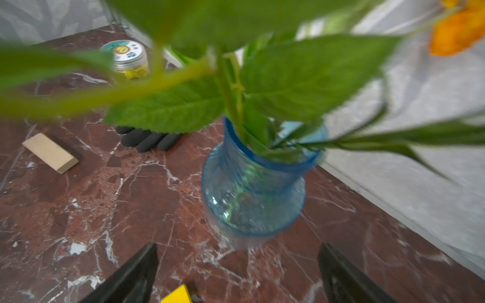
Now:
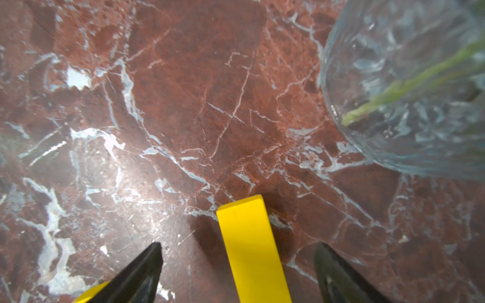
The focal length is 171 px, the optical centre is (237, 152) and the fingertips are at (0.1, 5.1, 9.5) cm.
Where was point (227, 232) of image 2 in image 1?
out of view
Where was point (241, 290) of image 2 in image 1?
out of view
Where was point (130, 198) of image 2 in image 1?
out of view
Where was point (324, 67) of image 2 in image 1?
[206, 211]
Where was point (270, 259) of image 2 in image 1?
out of view
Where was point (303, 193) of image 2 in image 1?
[207, 276]
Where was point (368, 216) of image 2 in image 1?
[239, 277]
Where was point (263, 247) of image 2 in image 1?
out of view
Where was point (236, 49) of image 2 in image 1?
[167, 212]
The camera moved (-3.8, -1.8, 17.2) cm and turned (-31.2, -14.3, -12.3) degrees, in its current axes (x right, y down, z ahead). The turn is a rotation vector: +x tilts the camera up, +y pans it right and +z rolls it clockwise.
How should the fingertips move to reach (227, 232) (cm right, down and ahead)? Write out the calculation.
Same point in image 1: out of view, so can't triangulate
Depth ≈ 10.5 cm
Right of the camera ≈ -0.6 cm
Down from the camera ≈ 4.6 cm
From the fingertips = (right, down, depth) - fingertips = (-0.6, 4.6, 10.5) - (0.1, 5.1, 9.5) = (-0.7, -0.5, 1.0) cm
Between the fingers? maybe
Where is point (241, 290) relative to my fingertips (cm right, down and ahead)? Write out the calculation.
Same point in image 1: out of view, so can't triangulate
Depth ≈ 10.5 cm
Right of the camera ≈ 0.2 cm
Down from the camera ≈ 8.0 cm
From the fingertips = (right, down, depth) - fingertips = (0.2, 8.0, 10.5) - (0.1, 5.1, 9.5) = (0.1, 2.9, 1.0) cm
Between the fingers? no
